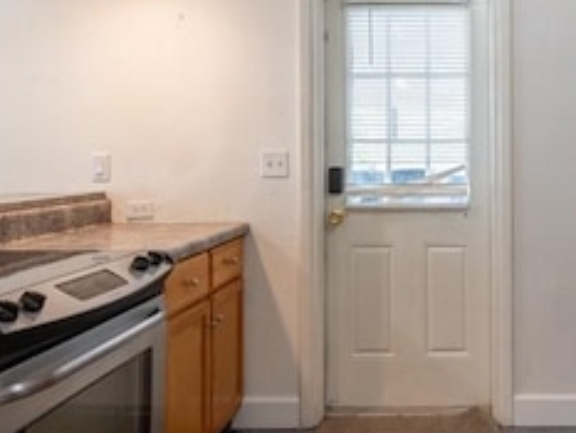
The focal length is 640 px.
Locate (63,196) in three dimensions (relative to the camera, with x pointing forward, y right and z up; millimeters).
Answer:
(2843, -835, 100)

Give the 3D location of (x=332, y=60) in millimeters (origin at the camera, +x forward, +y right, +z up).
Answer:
(2947, 221, 725)

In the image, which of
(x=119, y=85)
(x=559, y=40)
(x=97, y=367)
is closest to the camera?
(x=97, y=367)

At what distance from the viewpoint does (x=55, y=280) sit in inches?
67.3

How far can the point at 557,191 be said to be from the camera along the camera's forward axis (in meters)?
2.60

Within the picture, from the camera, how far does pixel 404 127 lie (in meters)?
2.91

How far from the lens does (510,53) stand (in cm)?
256

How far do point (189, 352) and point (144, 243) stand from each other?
40 centimetres

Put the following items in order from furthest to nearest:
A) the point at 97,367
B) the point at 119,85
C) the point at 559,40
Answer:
the point at 119,85 > the point at 559,40 > the point at 97,367

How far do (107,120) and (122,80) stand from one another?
182 millimetres

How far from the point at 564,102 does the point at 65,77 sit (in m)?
2.17

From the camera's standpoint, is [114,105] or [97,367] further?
[114,105]

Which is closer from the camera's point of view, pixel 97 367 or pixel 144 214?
pixel 97 367

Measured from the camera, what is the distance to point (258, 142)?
2.88 m

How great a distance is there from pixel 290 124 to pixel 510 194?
999 millimetres

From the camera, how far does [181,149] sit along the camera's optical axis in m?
2.96

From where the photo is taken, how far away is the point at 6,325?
142cm

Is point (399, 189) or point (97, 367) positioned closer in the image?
point (97, 367)

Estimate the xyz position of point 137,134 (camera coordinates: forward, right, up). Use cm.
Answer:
(300, -61, 37)

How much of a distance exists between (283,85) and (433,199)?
849mm

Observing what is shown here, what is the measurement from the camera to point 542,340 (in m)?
2.68

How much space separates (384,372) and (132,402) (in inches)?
53.8

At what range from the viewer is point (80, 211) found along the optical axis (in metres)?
2.86
